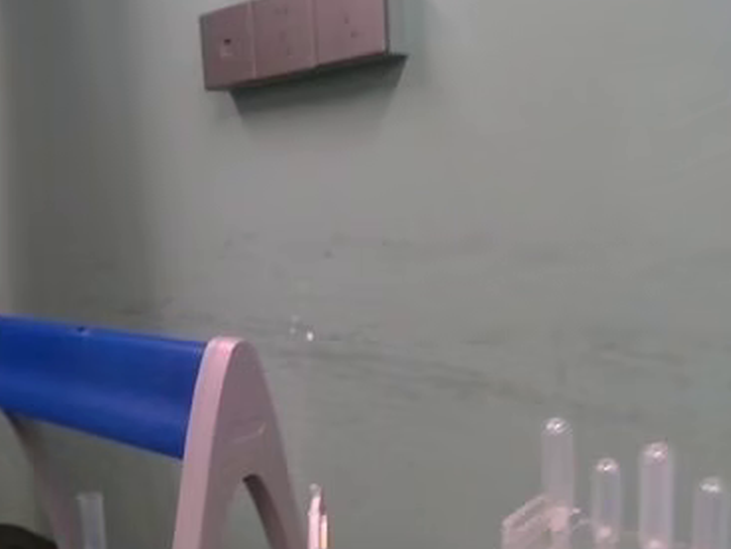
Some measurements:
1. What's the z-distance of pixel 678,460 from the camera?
approx. 67.1 centimetres
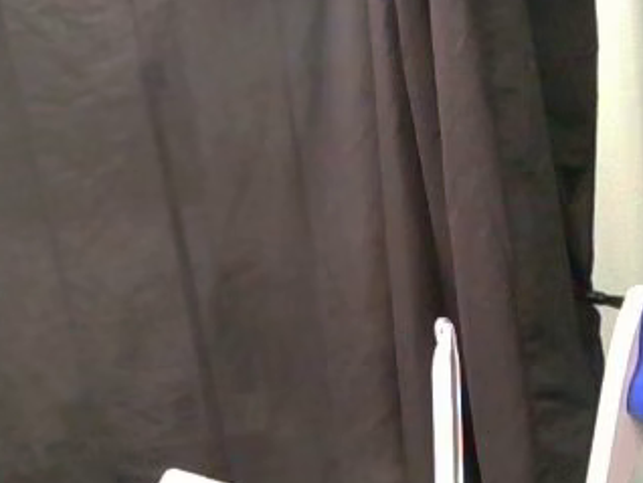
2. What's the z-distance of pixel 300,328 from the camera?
approx. 114.2 centimetres
